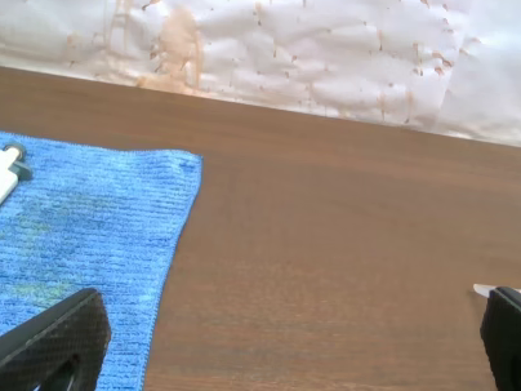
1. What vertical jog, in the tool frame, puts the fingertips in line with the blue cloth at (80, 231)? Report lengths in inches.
4.9 inches down
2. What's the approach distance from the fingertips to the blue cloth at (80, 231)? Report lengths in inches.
7.4 inches
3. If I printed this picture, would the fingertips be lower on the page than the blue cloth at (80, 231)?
Yes
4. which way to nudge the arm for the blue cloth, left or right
Left
